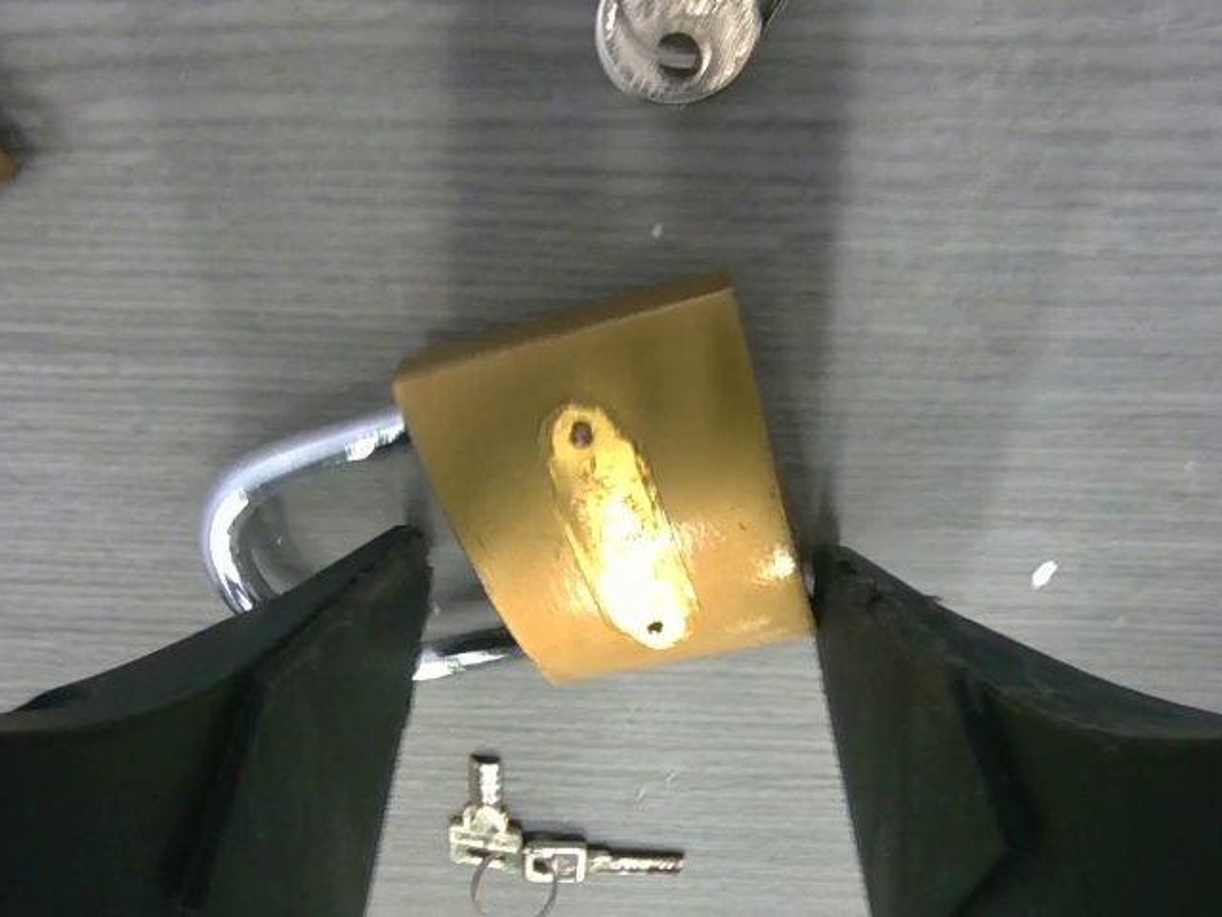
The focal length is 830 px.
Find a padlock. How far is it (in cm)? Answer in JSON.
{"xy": [581, 419], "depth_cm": 11.6}
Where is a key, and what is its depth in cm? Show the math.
Pixel: (564, 860)
Edge pixels: (521, 858), (681, 867)
Apparent span = sqrt((681 - 521)**2 + (867 - 858)**2) = 160 px
Physical span ~ 4.0 cm
Depth = focal length * physical span / apparent span = 830 * 4.0 / 160 = 20.8 cm
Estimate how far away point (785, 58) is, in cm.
10.4
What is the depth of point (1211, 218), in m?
0.114
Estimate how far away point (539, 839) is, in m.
0.204
